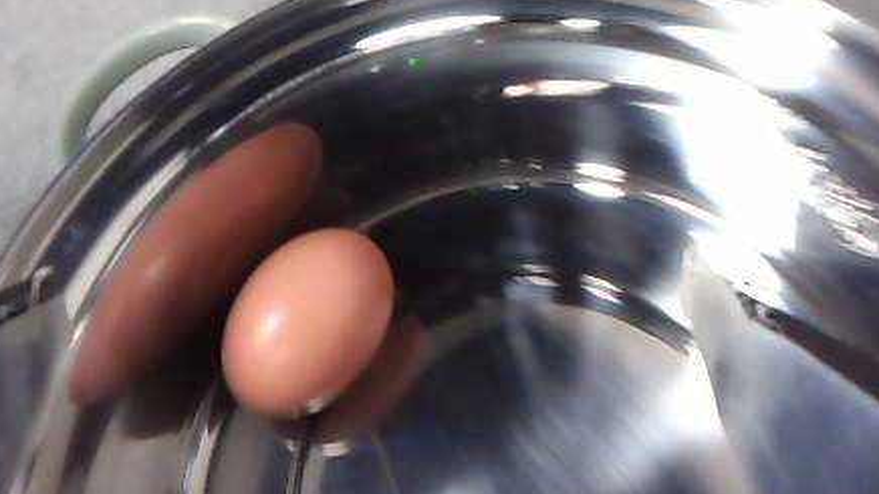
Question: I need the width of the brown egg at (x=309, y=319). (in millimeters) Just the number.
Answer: 54

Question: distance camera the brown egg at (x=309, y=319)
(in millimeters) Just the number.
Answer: 234

